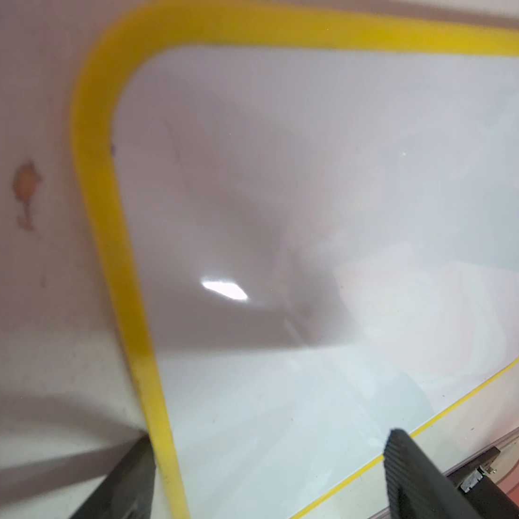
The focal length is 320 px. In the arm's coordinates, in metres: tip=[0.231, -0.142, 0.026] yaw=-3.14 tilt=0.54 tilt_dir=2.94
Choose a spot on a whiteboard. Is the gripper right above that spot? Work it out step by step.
Whiteboard: pixel (368, 204)
Going straight down, the gripper lands at: (234, 411)
Offset right in the picture ≈ 0.038 m
Offset up in the picture ≈ 0.065 m
Picture right, in the arm's axes = (cos(yaw), sin(yaw)) = (cos(-3.14), sin(-3.14)) = (-1.000, -0.002)
Picture up, in the arm's axes = (-sin(yaw), cos(yaw)) = (0.002, -1.000)
Move = offset right × picture right + offset up × picture up = 0.038 × (-1.000, -0.002) + 0.065 × (0.002, -1.000) = (-0.038, -0.065) m
Target = tip + move = (0.231, -0.142) + (-0.038, -0.065) = (0.193, -0.207) m
Length of the move = √((-0.038)² + (-0.065)²) = 0.075 m
Lined up (within 0.02 m)? 0.075 ≥ 0.02, so no
